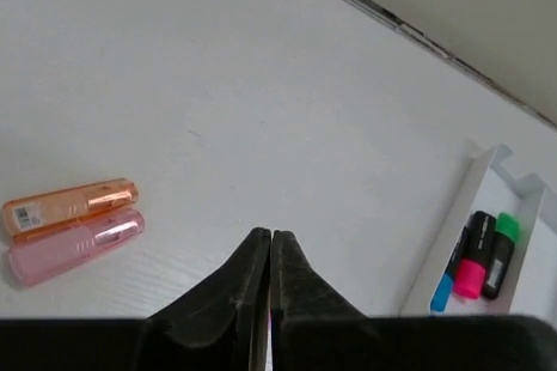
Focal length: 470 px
Q1. Which way is the blue translucent marker near (442,293) from the fingertips, left or right, and how far?
A1. 142 millimetres right

Q2. Which way is the pink highlighter near (41,259) from the fingertips, left or right, and how far?
A2. 146 millimetres left

Q3. Which way is the pink cap near (469,279) from the fingertips, left or right, and how far?
A3. 174 millimetres right

